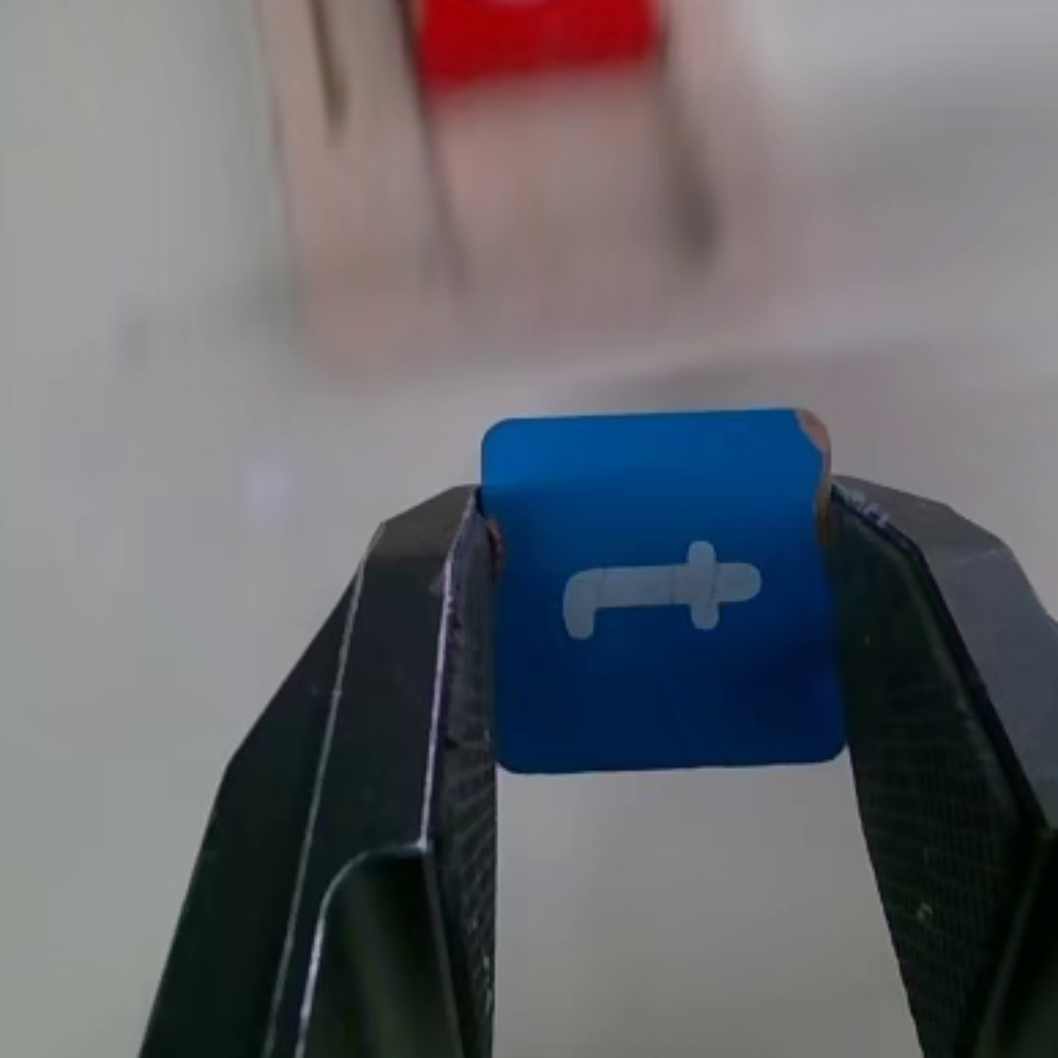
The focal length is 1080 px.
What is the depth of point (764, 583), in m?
0.096
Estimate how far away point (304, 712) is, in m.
0.067
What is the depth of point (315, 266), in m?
0.129
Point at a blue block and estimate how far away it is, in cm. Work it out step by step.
Pixel: (665, 597)
Edges: (651, 417), (671, 766)
Apparent size = sqrt((671 - 651)^2 + (766 - 417)^2) = 350 px
Real size: about 3.2 cm
Depth = focal length * real size / apparent size = 1080 * 3.2 / 350 = 9.9 cm
